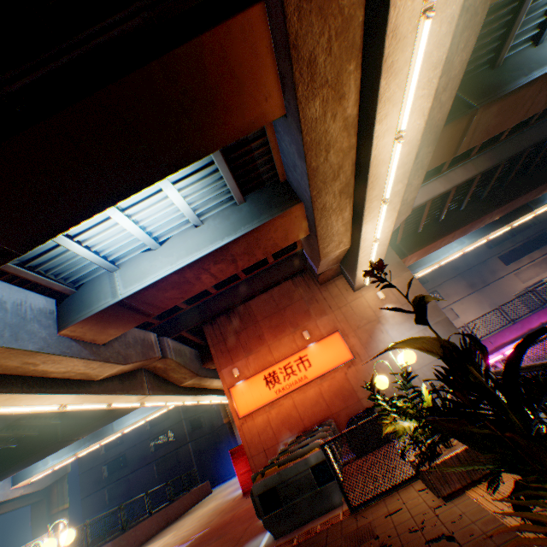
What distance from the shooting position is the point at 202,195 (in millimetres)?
9438

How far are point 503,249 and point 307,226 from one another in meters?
42.0

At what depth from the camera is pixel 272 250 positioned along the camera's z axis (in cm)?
1116

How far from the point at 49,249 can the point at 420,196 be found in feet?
61.9

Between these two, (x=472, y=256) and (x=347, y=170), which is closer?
(x=347, y=170)

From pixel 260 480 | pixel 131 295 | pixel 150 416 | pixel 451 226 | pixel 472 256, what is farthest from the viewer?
pixel 472 256

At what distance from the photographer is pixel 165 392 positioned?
16219mm

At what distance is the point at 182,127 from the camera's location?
576 cm

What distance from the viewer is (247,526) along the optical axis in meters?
7.77

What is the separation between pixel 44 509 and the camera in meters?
27.2

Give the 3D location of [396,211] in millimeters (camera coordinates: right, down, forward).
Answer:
(4379, -2213, 9766)

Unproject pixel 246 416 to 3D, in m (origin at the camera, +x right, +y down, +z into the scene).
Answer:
(-1.40, 7.45, 14.23)

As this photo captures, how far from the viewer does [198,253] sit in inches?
377

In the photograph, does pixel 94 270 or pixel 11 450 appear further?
pixel 11 450

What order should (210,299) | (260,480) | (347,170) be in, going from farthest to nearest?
(210,299)
(347,170)
(260,480)

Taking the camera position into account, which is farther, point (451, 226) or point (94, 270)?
point (451, 226)

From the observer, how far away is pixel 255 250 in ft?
35.0

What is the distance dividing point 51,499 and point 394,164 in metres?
41.9

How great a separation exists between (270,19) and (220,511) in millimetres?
16904

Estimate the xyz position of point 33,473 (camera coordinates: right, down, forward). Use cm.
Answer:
(-2149, 1789, 2452)

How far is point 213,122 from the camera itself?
234 inches

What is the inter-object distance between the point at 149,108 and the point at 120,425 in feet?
91.7

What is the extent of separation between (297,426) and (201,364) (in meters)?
8.65
